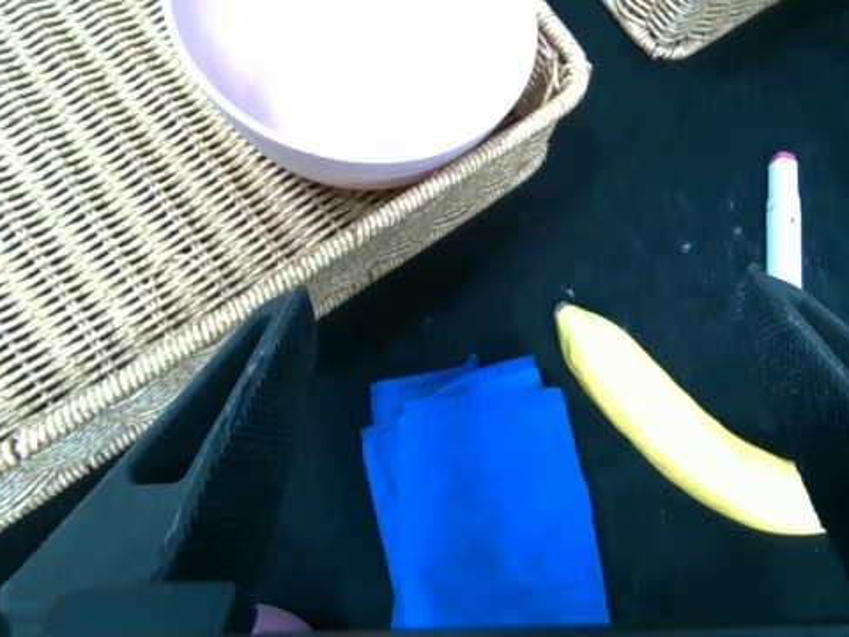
The banana would end up on which side, right or left, if the picture were turned through 360°? Right
Assuming grippers parked at each side edge of the image and the closer one picks things up, will the right gripper pick up the banana? Yes
